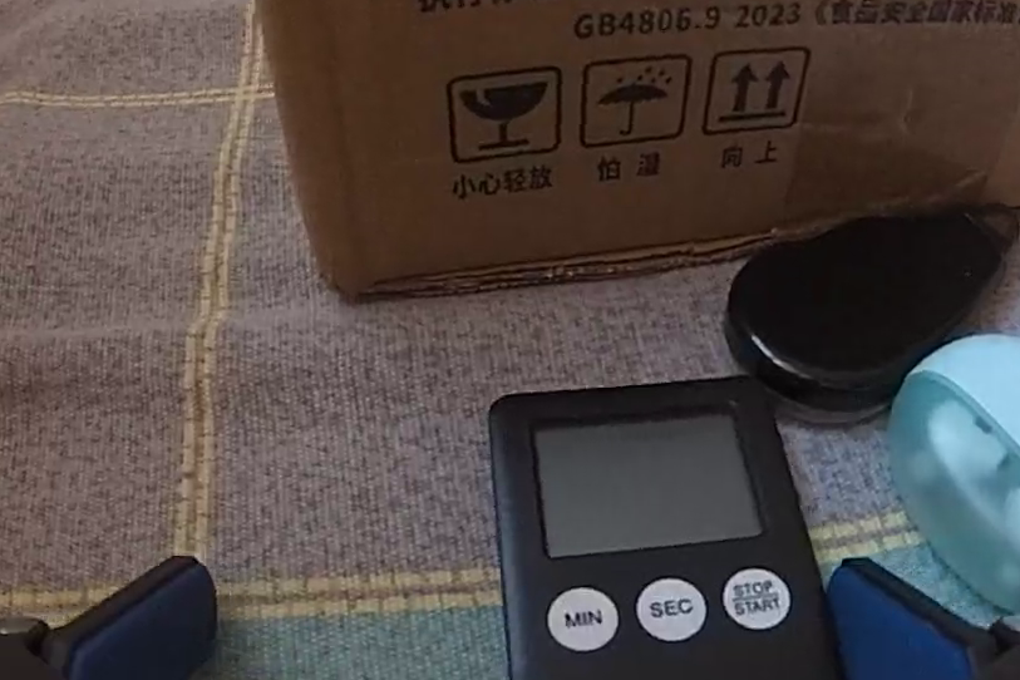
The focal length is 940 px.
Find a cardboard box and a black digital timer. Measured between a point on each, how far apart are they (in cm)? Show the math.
Cardboard box: pixel (680, 82), depth ≈ 16.4 cm
Black digital timer: pixel (666, 620), depth ≈ 14.1 cm
Difference in the image plane ≈ 9.1 cm
Depth difference = 16.4 - 14.1 = 2.3 cm
Distance = sqrt(difference in the image plane^2 + depth difference^2) = sqrt(9.1^2 + 2.3^2) = 9.4 cm
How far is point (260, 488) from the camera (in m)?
0.17
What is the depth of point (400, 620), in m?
0.15
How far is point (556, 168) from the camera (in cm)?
17.5
